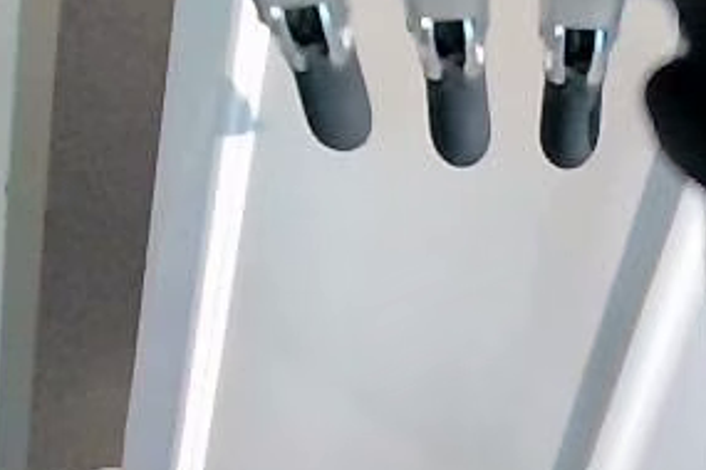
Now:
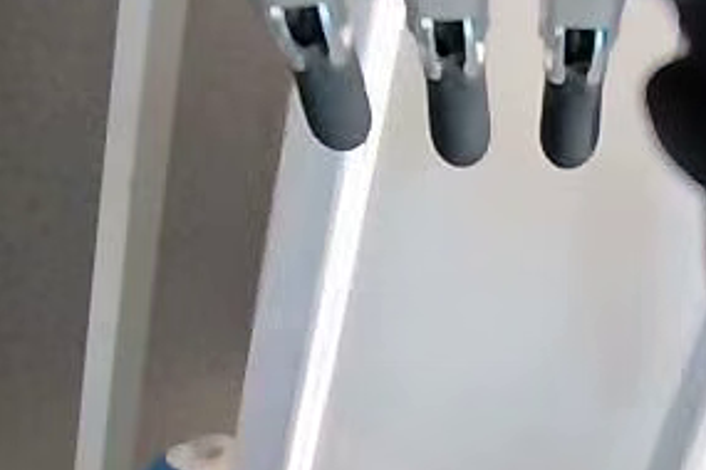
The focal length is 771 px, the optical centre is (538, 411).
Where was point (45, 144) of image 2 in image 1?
out of view
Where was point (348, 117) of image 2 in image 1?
on the gripper
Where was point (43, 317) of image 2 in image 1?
out of view
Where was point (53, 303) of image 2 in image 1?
out of view
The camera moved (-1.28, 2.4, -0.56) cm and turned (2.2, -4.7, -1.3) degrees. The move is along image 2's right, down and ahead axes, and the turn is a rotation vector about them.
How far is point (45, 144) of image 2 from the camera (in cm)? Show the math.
Same point in image 1: out of view, so can't triangulate
Depth ≈ 57.7 cm
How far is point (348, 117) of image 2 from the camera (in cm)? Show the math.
Same point in image 1: it moves with the camera, so can't triangulate
Depth ≈ 16.3 cm
